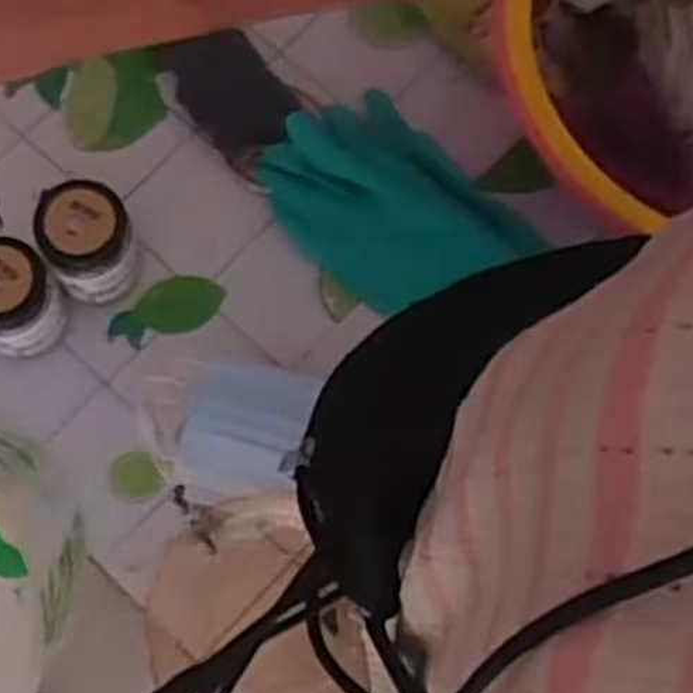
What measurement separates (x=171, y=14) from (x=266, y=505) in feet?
1.683

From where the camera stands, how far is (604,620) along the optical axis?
0.871ft

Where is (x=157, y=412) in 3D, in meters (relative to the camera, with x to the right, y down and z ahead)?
(-0.142, 0.050, 0.795)

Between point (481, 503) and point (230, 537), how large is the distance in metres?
0.405

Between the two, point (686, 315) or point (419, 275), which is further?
point (419, 275)

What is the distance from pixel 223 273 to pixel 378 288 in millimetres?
126

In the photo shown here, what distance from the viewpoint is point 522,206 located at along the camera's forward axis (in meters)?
0.832

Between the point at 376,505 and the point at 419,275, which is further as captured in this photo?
the point at 419,275

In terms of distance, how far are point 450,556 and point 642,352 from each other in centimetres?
14.7

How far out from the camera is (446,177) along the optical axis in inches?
32.47

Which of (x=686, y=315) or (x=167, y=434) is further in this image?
(x=167, y=434)

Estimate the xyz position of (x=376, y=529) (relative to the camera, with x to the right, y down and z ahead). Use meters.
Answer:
(0.013, 0.082, 0.474)

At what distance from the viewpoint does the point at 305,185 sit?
0.821 meters

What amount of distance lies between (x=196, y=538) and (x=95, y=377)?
0.498 ft

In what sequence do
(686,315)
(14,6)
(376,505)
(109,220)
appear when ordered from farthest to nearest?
(109,220) > (376,505) > (686,315) > (14,6)

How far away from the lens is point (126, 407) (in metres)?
0.797

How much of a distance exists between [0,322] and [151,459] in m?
0.149

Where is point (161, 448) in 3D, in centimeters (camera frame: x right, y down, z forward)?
(-13.4, 7.4, 76.8)

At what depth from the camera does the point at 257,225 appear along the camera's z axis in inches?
33.15

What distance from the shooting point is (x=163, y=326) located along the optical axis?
0.822 meters

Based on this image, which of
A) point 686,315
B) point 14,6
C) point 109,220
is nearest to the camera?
point 14,6

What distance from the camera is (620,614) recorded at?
0.263m

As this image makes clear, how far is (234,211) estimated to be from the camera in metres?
0.837
